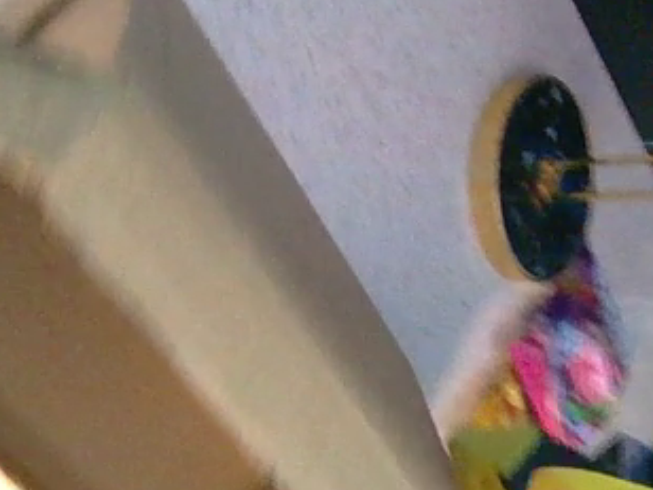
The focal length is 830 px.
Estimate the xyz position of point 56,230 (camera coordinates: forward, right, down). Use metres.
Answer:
(0.345, -0.116, -0.006)

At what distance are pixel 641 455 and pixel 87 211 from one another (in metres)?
0.371

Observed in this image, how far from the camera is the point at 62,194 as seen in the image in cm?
14.0

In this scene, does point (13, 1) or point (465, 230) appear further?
point (465, 230)

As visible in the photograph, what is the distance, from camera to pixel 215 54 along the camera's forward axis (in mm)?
385

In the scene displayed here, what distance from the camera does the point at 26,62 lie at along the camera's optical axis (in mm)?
159

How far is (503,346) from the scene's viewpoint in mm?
624

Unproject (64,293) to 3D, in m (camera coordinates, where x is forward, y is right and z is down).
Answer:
(0.350, -0.113, 0.021)

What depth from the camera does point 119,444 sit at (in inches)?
14.78

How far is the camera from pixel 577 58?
701 mm

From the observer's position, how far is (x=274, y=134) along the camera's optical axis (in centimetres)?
44.3

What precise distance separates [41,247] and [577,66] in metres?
0.511

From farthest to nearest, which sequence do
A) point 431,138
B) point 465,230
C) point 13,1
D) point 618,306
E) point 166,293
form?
point 618,306, point 465,230, point 431,138, point 13,1, point 166,293

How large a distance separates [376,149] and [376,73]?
1.83 inches

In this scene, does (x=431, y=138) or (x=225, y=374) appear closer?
(x=225, y=374)

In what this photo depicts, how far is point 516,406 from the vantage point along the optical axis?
2.011 feet

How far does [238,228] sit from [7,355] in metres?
0.183

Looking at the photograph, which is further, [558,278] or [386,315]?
[558,278]

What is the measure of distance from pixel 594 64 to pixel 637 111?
8.1 cm

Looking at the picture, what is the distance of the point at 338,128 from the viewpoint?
1.579 ft

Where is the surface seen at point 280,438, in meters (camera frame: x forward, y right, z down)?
(0.188, -0.011, 0.043)

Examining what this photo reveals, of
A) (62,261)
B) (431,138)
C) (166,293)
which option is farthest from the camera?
(431,138)

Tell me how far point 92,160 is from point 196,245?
0.106ft
